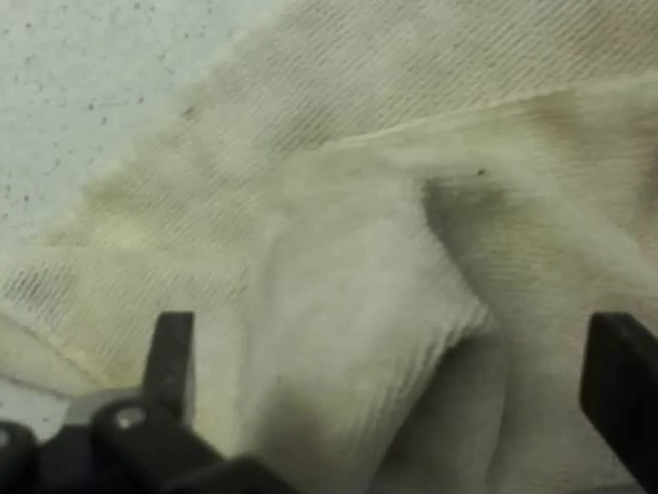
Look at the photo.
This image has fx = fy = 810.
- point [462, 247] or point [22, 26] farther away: point [22, 26]
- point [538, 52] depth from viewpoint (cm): 21.8
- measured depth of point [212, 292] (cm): 24.5
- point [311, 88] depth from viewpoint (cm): 23.3
